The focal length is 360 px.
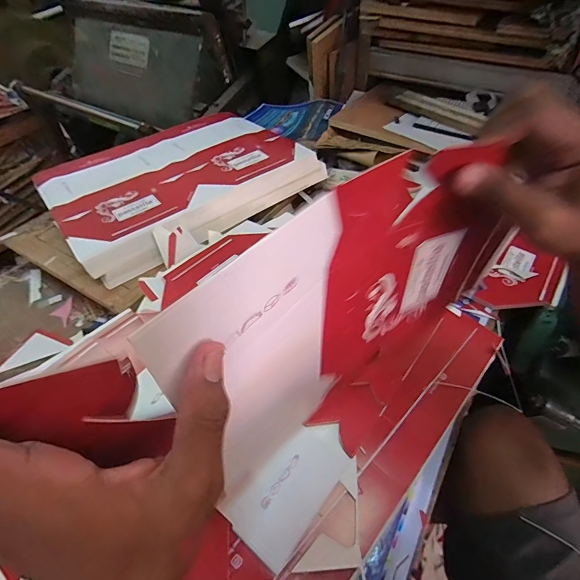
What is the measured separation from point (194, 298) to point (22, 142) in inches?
81.71

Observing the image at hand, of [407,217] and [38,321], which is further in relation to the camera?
[38,321]

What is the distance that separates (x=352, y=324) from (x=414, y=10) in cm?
94.4

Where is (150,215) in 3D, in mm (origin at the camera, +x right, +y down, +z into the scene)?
(-274, -146, 707)

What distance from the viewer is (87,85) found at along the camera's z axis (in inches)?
58.69

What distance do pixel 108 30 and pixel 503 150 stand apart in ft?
5.45

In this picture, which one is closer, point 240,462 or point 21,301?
point 240,462

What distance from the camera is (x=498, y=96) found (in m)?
0.93

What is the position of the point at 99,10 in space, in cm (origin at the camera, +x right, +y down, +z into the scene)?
(-72.6, -106.4, 136.6)

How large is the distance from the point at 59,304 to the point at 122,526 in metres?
0.71

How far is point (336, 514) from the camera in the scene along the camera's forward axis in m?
0.37

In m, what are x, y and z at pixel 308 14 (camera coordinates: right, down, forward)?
(0.061, -0.896, 1.168)

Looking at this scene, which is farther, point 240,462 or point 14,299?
point 14,299

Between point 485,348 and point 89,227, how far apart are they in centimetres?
71.1

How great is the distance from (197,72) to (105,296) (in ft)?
3.03

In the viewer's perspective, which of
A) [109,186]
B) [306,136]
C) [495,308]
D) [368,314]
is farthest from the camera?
[306,136]

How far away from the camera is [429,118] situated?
3.037ft

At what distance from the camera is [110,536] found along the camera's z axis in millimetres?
139

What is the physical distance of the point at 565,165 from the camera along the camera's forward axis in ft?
0.74

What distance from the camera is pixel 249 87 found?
1.27 m

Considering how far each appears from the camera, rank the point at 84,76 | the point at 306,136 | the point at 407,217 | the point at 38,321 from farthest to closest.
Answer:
the point at 84,76 → the point at 306,136 → the point at 38,321 → the point at 407,217

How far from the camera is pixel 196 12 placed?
3.635ft

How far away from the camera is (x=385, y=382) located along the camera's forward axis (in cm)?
58.8
